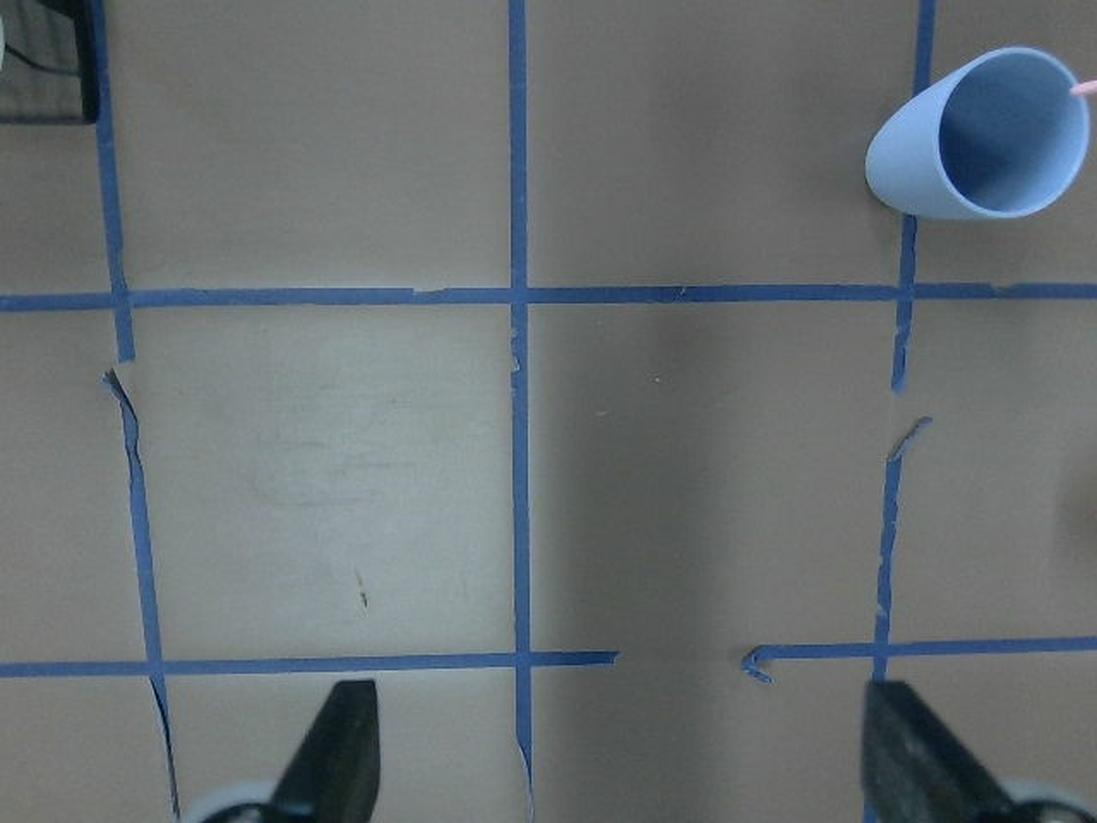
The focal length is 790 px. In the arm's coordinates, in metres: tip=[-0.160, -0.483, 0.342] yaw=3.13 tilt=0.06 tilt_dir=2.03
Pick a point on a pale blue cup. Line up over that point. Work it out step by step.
Pale blue cup: at (988, 146)
Spot straight below the gripper: (557, 417)
Offset right in the image ≈ 0.245 m
Offset up in the image ≈ 0.159 m
Image right, in the arm's axes = (cos(yaw), sin(yaw)) = (cos(3.13), sin(3.13)) = (-1.000, 0.012)
Image up, in the arm's axes = (-sin(yaw), cos(yaw)) = (-0.012, -1.000)
Move = offset right × image right + offset up × image up = 0.245 × (-1.000, 0.012) + 0.159 × (-0.012, -1.000) = (-0.247, -0.156) m
Goal = tip + move = (-0.160, -0.483) + (-0.247, -0.156) = (-0.407, -0.639) m
Distance to move = √((-0.247)² + (-0.156)²) = 0.292 m
Lined up already (within 0.02 m)? 0.292 ≥ 0.02, so no
